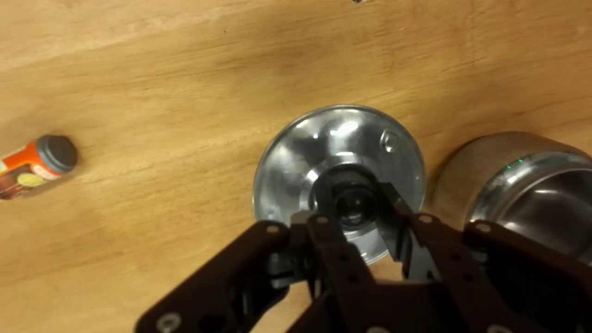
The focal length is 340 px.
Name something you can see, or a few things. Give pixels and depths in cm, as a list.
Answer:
- disc (291, 175): 17.2 cm
- tea pot (522, 171): 22.3 cm
- dark cap (59, 153): 22.2 cm

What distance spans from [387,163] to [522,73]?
6.62 inches

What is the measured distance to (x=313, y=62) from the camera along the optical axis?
0.24m

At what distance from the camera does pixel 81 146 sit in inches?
9.50

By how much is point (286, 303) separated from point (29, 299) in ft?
0.71

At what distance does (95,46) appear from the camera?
0.22 m

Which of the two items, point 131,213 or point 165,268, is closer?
point 131,213

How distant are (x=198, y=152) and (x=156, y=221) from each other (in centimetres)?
6.9

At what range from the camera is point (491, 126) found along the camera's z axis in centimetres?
27.7

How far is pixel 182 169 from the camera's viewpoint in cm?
25.7

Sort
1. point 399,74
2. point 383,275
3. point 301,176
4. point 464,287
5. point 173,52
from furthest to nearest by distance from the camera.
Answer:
point 383,275 > point 399,74 > point 173,52 > point 301,176 > point 464,287

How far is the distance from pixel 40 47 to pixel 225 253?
0.674 ft

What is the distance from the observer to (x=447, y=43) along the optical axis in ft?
0.81

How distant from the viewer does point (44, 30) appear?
21.2 cm

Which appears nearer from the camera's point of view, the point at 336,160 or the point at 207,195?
the point at 336,160

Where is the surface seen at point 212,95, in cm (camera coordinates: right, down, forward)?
(-6.0, -5.2, 23.9)

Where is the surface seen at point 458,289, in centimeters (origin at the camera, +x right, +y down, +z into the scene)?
(4.0, 3.0, 8.5)

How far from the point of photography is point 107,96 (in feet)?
0.76
